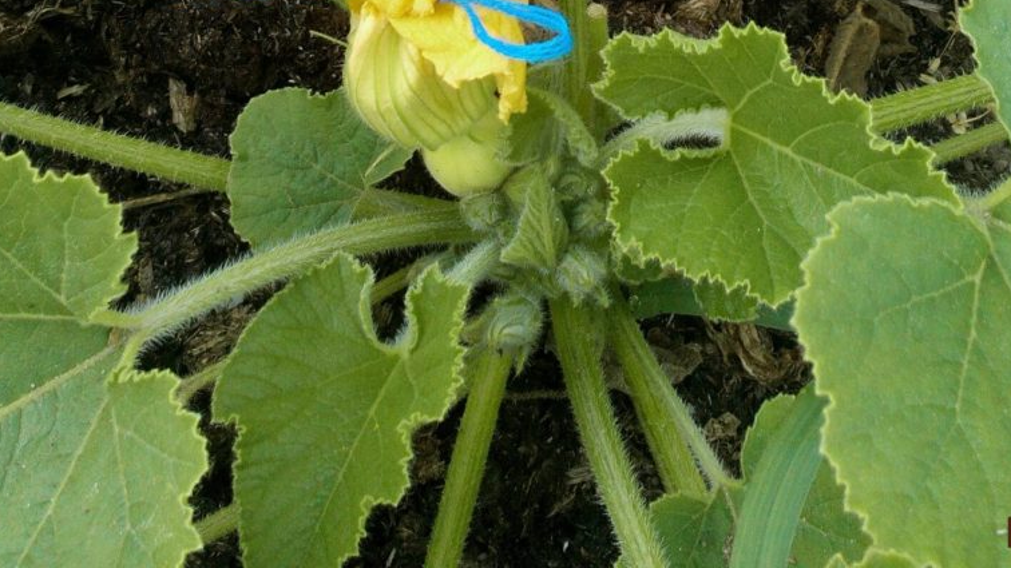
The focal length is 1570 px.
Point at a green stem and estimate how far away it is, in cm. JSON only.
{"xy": [288, 266], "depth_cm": 58.2}
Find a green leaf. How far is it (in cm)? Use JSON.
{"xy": [750, 166], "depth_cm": 55.4}
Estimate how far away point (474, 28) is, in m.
0.512
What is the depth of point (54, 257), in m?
0.544
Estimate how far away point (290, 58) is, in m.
0.774
